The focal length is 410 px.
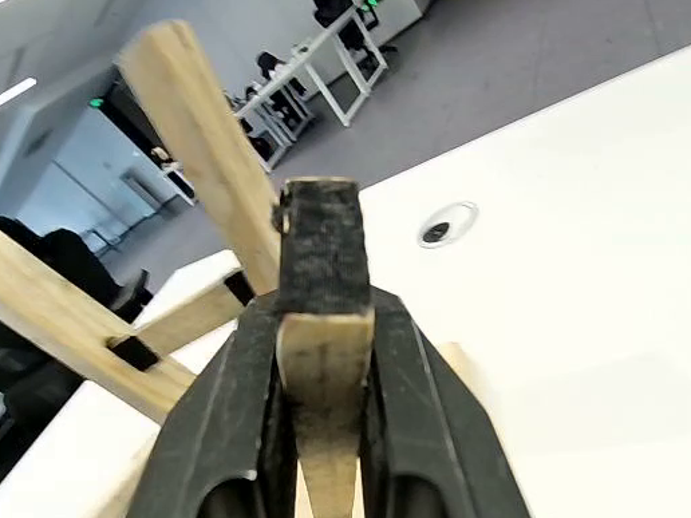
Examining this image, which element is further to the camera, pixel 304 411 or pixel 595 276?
pixel 595 276

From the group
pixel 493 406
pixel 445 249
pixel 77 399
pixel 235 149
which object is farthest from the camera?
pixel 77 399

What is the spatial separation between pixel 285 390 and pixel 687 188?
28.3 centimetres

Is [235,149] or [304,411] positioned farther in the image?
[235,149]

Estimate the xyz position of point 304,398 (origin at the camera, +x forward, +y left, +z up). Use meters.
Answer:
(0.067, 0.007, -0.023)

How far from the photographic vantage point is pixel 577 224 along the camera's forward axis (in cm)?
27.9

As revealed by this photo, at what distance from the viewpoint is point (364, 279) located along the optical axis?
0.208 feet

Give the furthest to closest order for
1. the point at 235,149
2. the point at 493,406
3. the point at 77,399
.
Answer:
the point at 77,399 > the point at 493,406 > the point at 235,149

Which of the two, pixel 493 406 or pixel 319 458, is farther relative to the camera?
pixel 493 406

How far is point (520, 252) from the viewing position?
0.960ft

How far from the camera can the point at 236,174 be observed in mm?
159

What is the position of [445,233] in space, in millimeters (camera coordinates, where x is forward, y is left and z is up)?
(364, -88, 22)

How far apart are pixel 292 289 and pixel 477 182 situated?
36.0cm

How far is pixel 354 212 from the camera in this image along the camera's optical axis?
0.074 m

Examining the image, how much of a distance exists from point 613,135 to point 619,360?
197 mm

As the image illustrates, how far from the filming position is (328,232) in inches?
2.71

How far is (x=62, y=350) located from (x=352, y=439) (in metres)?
0.214

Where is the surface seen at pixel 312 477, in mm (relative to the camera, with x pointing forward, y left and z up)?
(83, 7, -46)

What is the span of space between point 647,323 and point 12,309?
324mm

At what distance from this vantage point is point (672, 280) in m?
0.213

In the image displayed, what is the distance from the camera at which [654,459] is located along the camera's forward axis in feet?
0.536

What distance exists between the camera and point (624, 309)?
0.217m

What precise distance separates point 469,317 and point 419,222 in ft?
0.481
